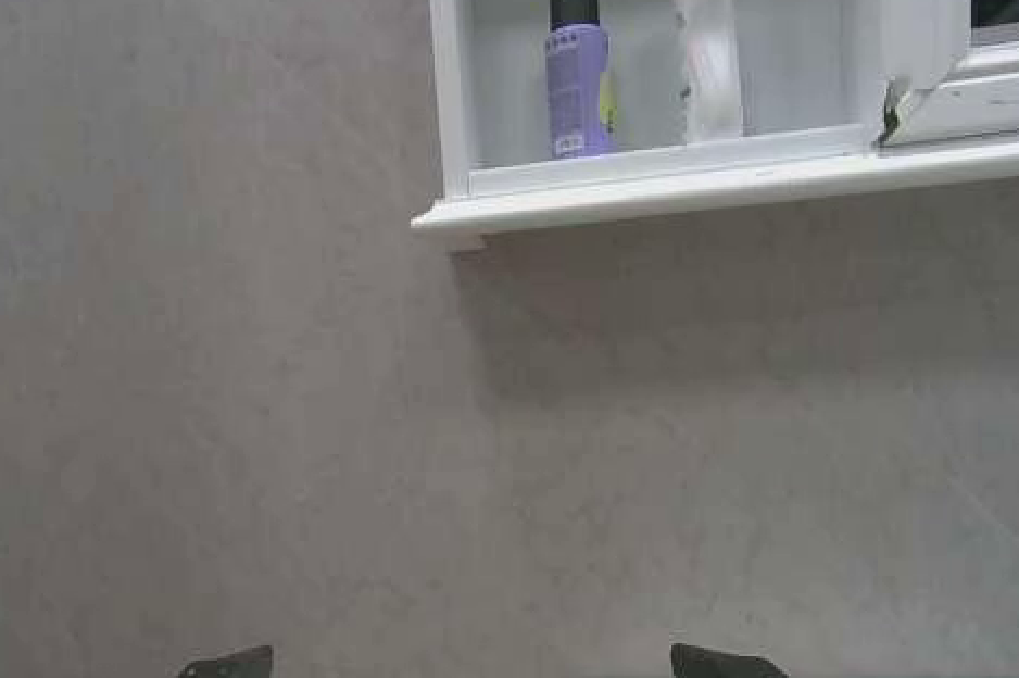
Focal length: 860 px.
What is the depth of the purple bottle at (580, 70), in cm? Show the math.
Real span ≈ 4.0 cm
Edges: (549, 73), (607, 69)
Span in pixels = sqrt((607 - 549)^2 + (73 - 69)^2) = 58 px
Depth = focal length * real span / span in pixels = 860 * 4.0 / 58 = 59.3 cm
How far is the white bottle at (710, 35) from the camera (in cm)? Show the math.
Real span ≈ 3.4 cm
Edges: (680, 38), (734, 33)
Span in pixels = sqrt((734 - 680)^2 + (38 - 33)^2) = 54 px
Depth = focal length * real span / span in pixels = 860 * 3.4 / 54 = 54.1 cm
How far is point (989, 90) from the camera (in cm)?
49.5
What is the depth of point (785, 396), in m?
0.65
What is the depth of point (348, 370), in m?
0.72
